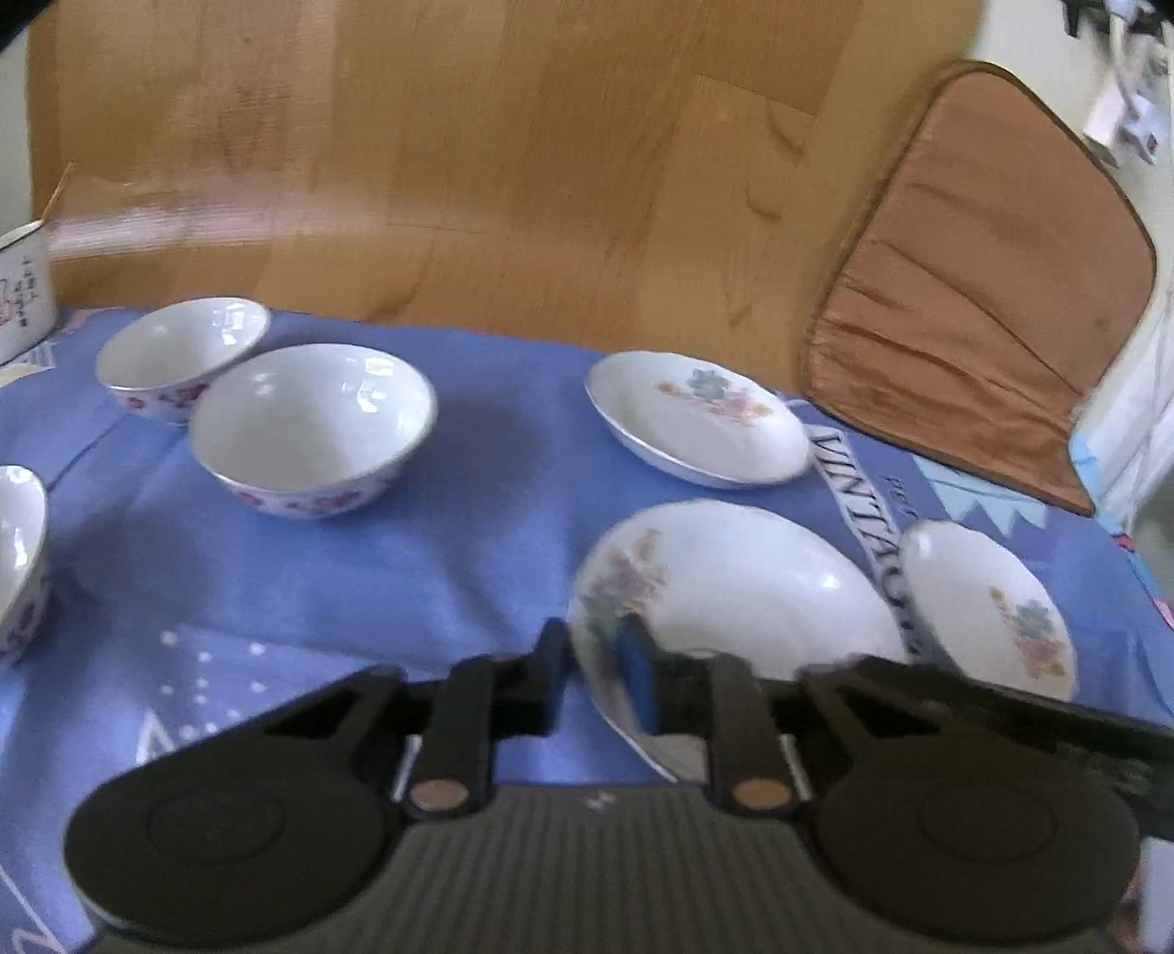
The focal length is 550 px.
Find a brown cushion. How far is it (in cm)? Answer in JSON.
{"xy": [992, 282], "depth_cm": 31.6}
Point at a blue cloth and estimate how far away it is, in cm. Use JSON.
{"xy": [197, 610], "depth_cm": 13.7}
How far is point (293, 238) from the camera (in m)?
0.301
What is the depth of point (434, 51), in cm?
23.3
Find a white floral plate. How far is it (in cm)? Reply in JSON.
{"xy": [690, 419], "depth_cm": 28.1}
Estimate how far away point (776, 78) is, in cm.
24.8
